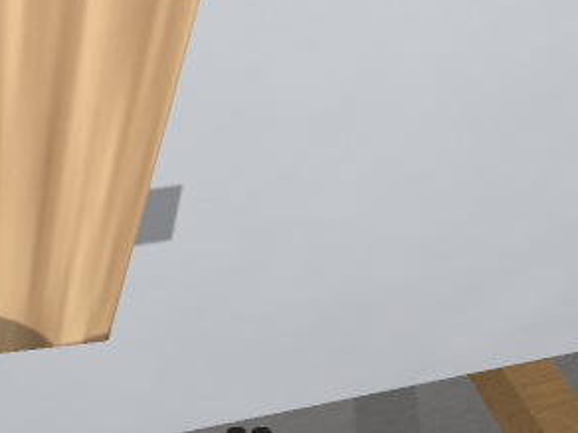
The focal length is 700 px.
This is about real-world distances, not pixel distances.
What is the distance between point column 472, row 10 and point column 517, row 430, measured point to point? Just about 120.1 cm.
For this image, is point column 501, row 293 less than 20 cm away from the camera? No.
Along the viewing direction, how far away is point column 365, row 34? Estimated at 16.8 cm.
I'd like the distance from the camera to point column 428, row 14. About 17.1 cm from the camera.
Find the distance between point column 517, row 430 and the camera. I'd estimate 125.7 cm.
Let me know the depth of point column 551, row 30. 19.3 cm.
